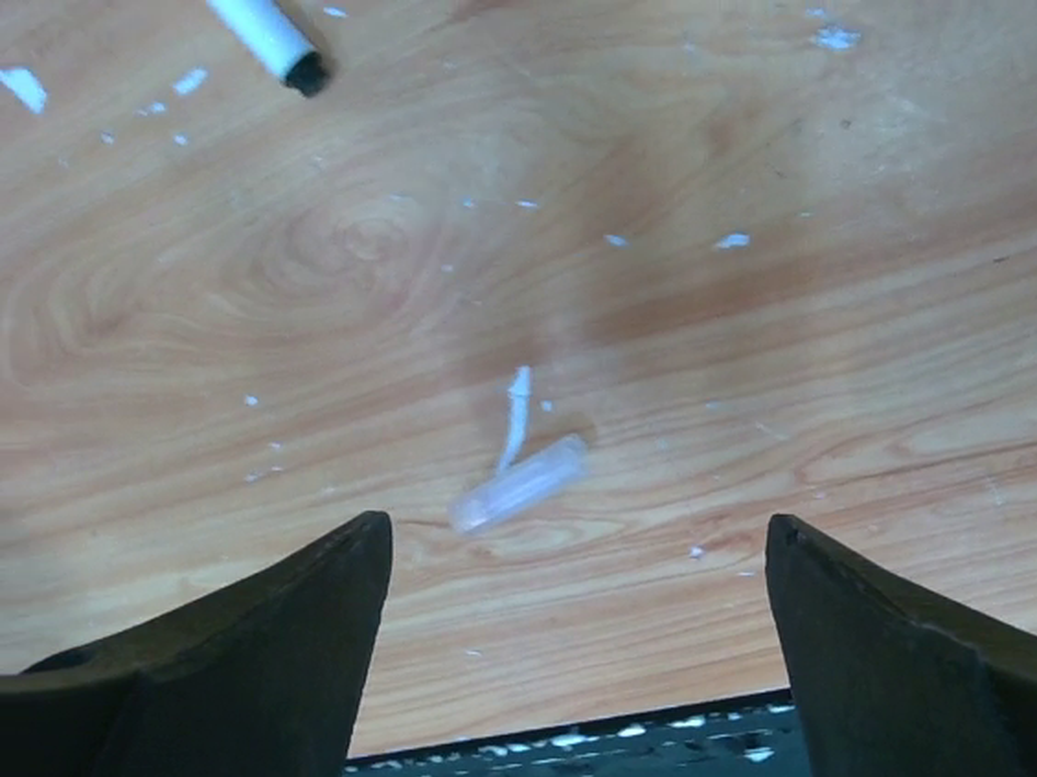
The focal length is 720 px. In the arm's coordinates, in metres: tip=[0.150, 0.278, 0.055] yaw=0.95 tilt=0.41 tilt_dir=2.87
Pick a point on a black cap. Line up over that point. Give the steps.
Black cap: at (307, 74)
Going straight down, the gripper lands at: (579, 444)
Offset right in the picture: about -0.056 m
Offset up in the picture: about 0.084 m
Picture right, in the arm's axes = (cos(yaw), sin(yaw)) = (cos(0.95), sin(0.95)) = (0.582, 0.813)
Picture up, in the arm's axes = (-sin(yaw), cos(yaw)) = (-0.813, 0.582)
Move = offset right * picture right + offset up * picture up = -0.056 * (0.582, 0.813) + 0.084 * (-0.813, 0.582) = (-0.101, 0.003) m
New position = tip + move = (0.150, 0.278) + (-0.101, 0.003) = (0.049, 0.281) m
Distance to move = sqrt((-0.101)^2 + 0.003^2) = 0.101 m
Lined up before moving (within 0.02 m)? 0.101 >= 0.02, so no
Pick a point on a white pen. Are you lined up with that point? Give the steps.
White pen: at (260, 35)
Going straight down, the gripper lands at: (579, 444)
Offset right in the picture: about -0.064 m
Offset up in the picture: about 0.092 m
Picture right, in the arm's axes = (cos(yaw), sin(yaw)) = (cos(0.95), sin(0.95)) = (0.582, 0.813)
Picture up, in the arm's axes = (-sin(yaw), cos(yaw)) = (-0.813, 0.582)
Move = offset right * picture right + offset up * picture up = -0.064 * (0.582, 0.813) + 0.092 * (-0.813, 0.582) = (-0.112, 0.002) m
New position = tip + move = (0.150, 0.278) + (-0.112, 0.002) = (0.038, 0.280) m
Distance to move = sqrt((-0.112)^2 + 0.002^2) = 0.112 m
Lined up (within 0.02 m)? 0.112 >= 0.02, so no
